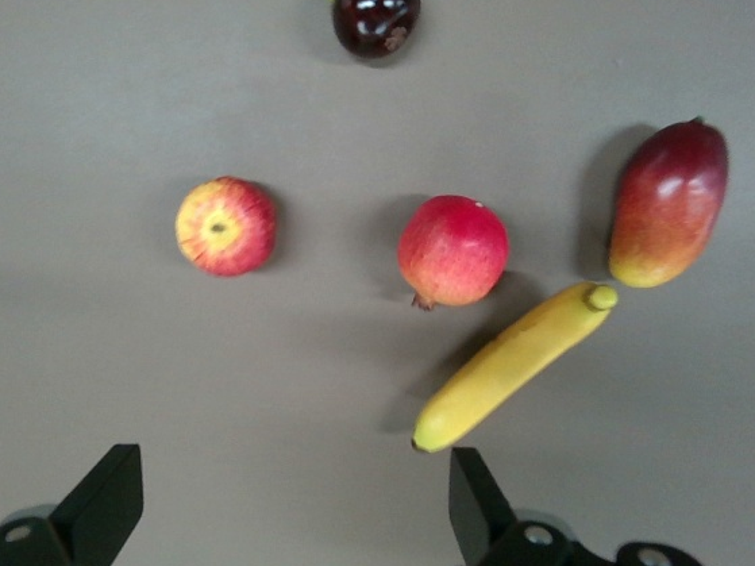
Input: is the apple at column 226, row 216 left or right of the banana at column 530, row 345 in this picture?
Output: left
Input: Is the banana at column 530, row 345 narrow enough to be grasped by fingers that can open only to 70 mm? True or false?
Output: true
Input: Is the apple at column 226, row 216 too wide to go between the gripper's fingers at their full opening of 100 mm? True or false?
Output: false
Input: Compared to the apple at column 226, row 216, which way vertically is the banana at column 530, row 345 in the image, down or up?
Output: down
